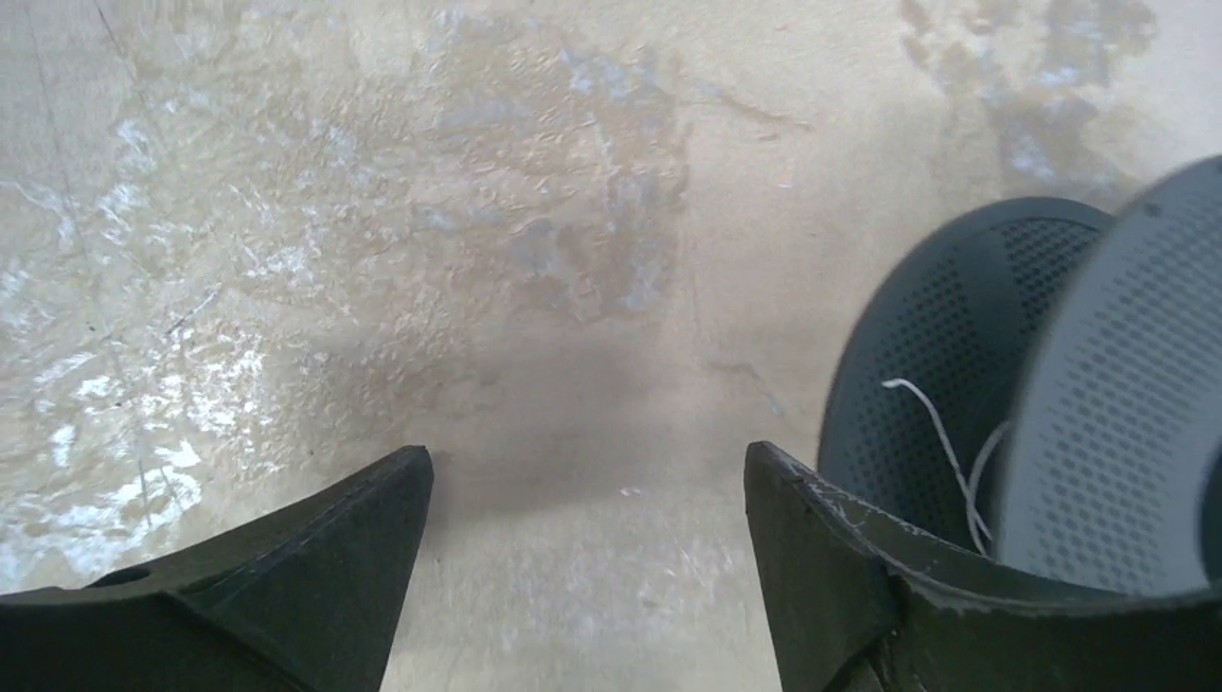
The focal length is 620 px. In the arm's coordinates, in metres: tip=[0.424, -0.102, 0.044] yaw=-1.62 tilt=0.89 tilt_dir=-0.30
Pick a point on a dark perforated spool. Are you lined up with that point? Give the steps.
Dark perforated spool: at (948, 323)
Going straight down, the gripper lands at: (562, 442)
Gap right in the picture ≈ 0.128 m
Gap up in the picture ≈ 0.037 m
Picture right, in the arm's axes = (cos(yaw), sin(yaw)) = (cos(-1.62), sin(-1.62)) = (-0.049, -0.999)
Picture up, in the arm's axes = (-sin(yaw), cos(yaw)) = (0.999, -0.049)
Move = gap right × picture right + gap up × picture up = 0.128 × (-0.049, -0.999) + 0.037 × (0.999, -0.049) = (0.031, -0.130) m
Target = tip + move = (0.424, -0.102) + (0.031, -0.130) = (0.455, -0.232) m
Length of the move = √(0.031² + (-0.130)²) = 0.134 m
Lined up (within 0.02 m)? 0.134 ≥ 0.02, so no
